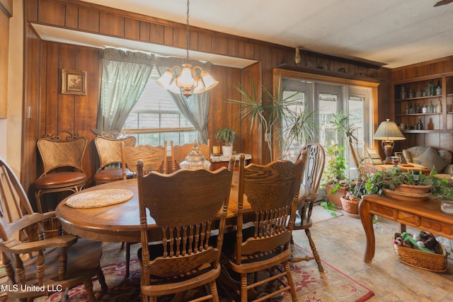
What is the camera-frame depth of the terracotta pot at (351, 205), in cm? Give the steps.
Opposite edges: (340, 200), (359, 200)
Physical size parallel to the image plane ≈ 27.8 cm
Size in the image = 359 - 340 = 19 px
Focal length ≈ 230 px
Distance from the camera = focal length · physical size / size in the image = 230 · 27.8 / 19 = 336.5 cm
